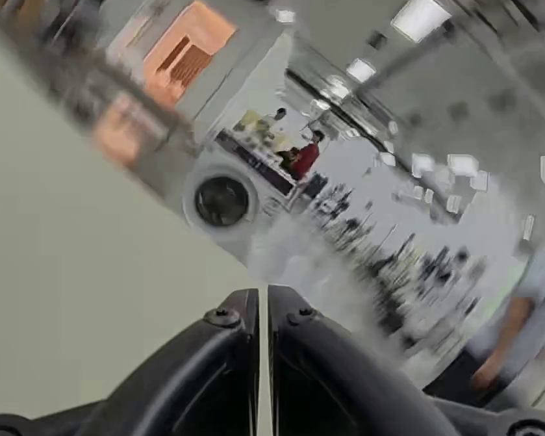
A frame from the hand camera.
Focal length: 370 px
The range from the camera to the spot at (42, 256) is 1.7ft.
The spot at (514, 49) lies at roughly 9.8ft from the camera.
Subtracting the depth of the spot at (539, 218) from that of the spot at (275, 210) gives -14.3ft.
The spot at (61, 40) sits 16.6ft from the camera.
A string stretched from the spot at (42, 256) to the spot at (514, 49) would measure 13.7ft.
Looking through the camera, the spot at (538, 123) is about 20.8ft away.
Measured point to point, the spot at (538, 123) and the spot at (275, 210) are 23.3ft apart.
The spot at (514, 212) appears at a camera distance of 21.7ft.
